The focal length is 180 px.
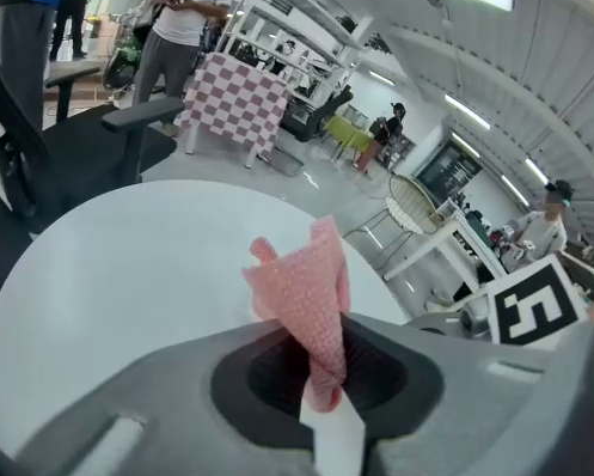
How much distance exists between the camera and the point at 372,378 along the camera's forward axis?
2.66 inches

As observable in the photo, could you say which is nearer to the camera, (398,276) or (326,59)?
(398,276)

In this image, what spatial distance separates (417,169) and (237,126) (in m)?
5.02

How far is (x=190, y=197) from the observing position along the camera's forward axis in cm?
21.9

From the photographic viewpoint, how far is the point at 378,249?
1.68 metres

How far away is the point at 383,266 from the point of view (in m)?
1.52

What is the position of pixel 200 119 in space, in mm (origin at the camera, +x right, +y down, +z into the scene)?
(-703, -814, 1066)

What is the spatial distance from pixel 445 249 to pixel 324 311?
1.37m

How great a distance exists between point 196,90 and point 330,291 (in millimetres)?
1420

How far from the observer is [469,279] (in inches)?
35.58

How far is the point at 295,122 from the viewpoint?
1.48m

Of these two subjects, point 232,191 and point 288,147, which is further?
point 288,147

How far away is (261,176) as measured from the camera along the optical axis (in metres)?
1.55

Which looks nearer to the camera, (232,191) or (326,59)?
(232,191)

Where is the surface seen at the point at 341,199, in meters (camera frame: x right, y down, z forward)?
(0.510, -0.455, 2.029)

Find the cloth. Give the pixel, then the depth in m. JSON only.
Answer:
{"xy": [305, 291], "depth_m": 0.076}

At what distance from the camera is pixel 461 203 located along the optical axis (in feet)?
11.95

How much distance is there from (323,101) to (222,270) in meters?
3.79
